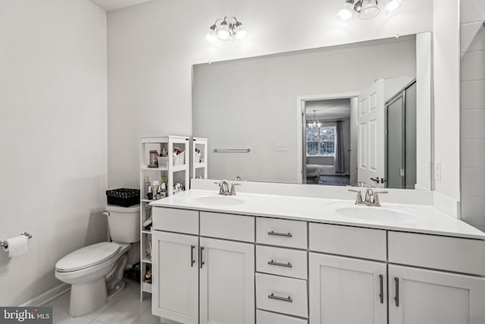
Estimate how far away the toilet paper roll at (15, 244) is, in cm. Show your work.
Edge pixels: (2, 247), (28, 239)
True size ≈ 18.7 cm
Apparent size = √((28 - 2)² + (247 - 239)²) = 27 px
Focal length ≈ 230 px
Depth = focal length · true size / apparent size = 230 · 18.7 / 27 = 159.3 cm
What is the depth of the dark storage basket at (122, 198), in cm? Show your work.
Edge pixels: (106, 197), (140, 197)
True size ≈ 30.4 cm
Apparent size = 140 - 106 = 34 px
Depth = focal length · true size / apparent size = 230 · 30.4 / 34 = 205.6 cm
